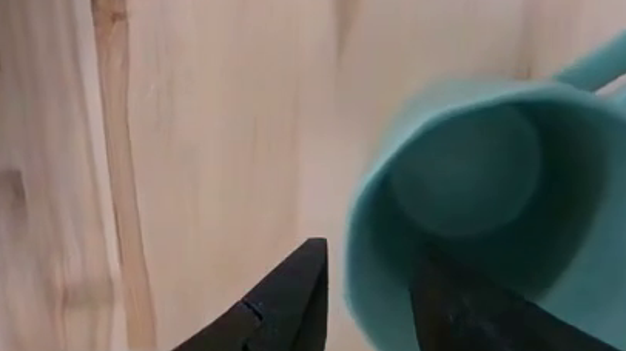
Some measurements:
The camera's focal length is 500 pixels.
Next: the spot at pixel (595, 134) or the teal-green mug @ (535, 208), which is closer to the camera? spot at pixel (595, 134)
Checking: how far is the spot at pixel (71, 57) from my camera right now? (in millimetres) Digits only. 219
What's the z-distance of the spot at pixel (36, 74) from the camera? (in millimetres) Digits only. 224
Can you see whether the spot at pixel (212, 145) or the spot at pixel (535, 322) is farther from the camera? spot at pixel (212, 145)
Depth reading at the spot at pixel (586, 8)? (in millimetres) Digits only. 187
